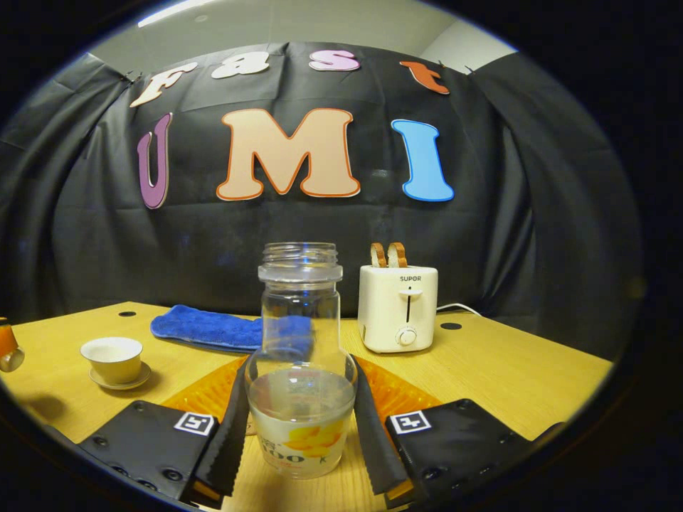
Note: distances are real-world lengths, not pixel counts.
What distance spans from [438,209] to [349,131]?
344 millimetres

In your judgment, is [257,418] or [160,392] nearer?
[257,418]

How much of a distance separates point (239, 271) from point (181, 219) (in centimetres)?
24.0

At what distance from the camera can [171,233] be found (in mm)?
454

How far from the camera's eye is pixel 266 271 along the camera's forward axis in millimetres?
95

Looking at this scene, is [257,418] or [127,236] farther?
[127,236]

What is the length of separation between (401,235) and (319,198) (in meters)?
0.234

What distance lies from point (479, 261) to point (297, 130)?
706 millimetres

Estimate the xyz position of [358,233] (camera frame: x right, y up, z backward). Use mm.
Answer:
(44, 63, -536)

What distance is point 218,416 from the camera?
5.3cm

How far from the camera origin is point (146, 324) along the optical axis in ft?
1.099

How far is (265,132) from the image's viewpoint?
1.471ft

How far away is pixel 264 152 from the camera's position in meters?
0.462

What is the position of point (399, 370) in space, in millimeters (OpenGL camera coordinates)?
(103, -203, -289)

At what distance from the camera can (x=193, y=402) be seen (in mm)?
57

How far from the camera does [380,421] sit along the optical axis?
6.3cm

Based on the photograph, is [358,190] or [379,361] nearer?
[379,361]

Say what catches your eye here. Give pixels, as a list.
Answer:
- water bottle [301,363]
